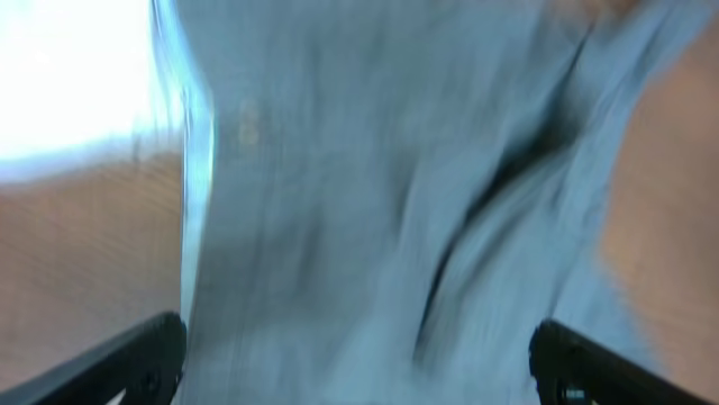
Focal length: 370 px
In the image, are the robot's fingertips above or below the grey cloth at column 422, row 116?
Below

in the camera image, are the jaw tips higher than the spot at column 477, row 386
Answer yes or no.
Yes

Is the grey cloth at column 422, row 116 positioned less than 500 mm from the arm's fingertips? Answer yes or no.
Yes

